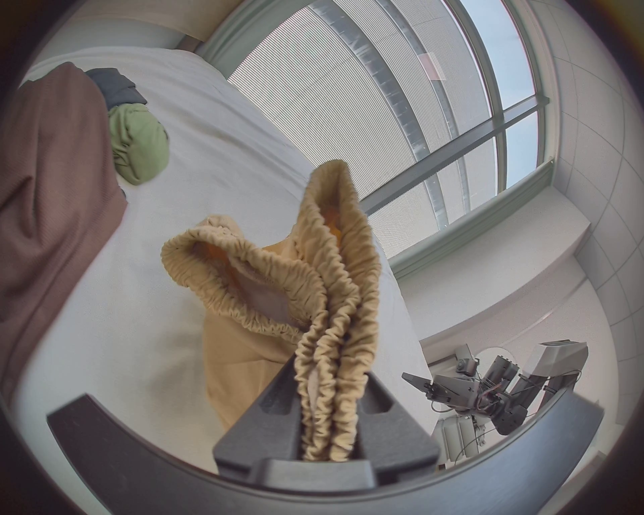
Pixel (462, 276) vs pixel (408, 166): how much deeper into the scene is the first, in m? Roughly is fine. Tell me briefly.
The difference in camera distance, pixel (462, 276) minus pixel (408, 166), is 0.4 metres.
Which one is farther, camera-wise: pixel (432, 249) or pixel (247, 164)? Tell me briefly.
Given pixel (432, 249) and pixel (247, 164), the farther one from the lens is pixel (432, 249).
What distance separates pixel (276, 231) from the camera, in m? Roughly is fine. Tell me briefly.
The distance between the lens and pixel (276, 231) is 0.3 metres.
